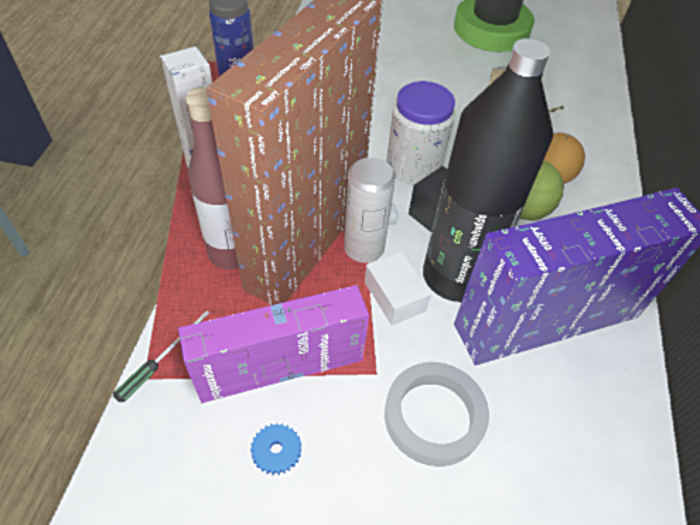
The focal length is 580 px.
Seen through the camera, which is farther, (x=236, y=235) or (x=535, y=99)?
(x=236, y=235)

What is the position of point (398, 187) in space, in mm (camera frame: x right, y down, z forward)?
(68, -105, 819)

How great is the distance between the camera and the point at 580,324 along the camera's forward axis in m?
0.656

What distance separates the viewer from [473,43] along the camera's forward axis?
103.5 centimetres

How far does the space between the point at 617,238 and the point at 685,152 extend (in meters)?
0.494

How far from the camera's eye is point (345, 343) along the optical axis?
60.1cm

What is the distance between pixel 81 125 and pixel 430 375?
1.859m

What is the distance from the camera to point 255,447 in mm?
570

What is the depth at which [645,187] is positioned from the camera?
3.485 ft

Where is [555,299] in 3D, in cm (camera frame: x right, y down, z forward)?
(20.6, 3.7, 57.8)

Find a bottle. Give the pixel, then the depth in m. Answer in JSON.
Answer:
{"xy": [490, 169], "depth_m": 0.535}

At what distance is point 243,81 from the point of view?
1.572ft

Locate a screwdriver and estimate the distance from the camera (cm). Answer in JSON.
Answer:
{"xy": [143, 372], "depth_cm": 60.8}

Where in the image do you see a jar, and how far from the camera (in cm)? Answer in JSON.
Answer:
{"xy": [420, 129], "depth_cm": 74.2}

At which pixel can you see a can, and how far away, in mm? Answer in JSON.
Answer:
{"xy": [368, 208], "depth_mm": 650}

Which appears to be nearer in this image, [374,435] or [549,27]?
[374,435]

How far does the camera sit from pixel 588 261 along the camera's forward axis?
0.538m

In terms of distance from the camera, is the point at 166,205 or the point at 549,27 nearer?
the point at 549,27

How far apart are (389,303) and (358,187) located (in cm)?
13.6

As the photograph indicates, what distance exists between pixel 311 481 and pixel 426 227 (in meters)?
0.365

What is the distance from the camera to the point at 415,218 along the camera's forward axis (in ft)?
2.563
